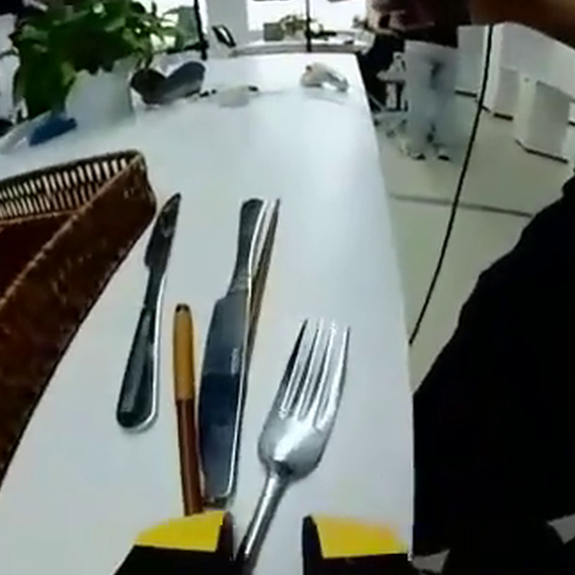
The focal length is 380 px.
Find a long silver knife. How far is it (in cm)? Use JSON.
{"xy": [230, 356], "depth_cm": 16.8}
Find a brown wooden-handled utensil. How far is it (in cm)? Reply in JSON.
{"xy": [189, 421], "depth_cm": 15.0}
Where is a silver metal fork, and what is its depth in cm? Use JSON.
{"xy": [294, 403], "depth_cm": 15.2}
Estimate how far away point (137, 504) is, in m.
0.129
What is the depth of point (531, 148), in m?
2.255
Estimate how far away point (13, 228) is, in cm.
21.6
